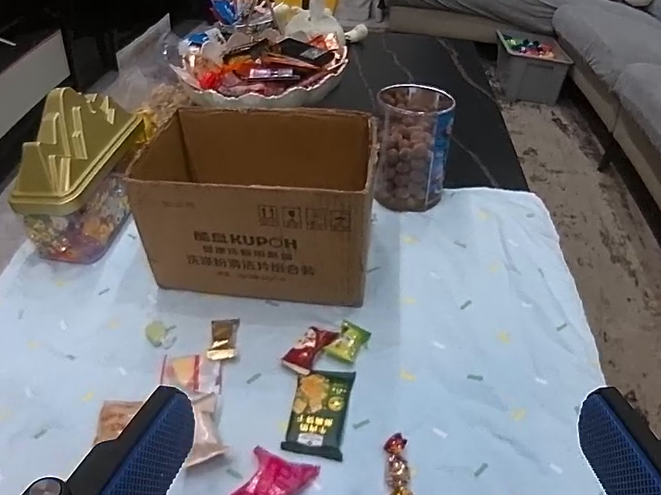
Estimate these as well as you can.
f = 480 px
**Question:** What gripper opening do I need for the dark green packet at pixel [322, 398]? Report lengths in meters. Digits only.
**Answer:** 0.049

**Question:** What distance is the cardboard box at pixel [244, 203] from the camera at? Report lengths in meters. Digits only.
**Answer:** 0.402

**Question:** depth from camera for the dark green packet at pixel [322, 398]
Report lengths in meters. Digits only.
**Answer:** 0.406

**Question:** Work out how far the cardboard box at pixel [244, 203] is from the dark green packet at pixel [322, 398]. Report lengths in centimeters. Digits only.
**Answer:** 18.5

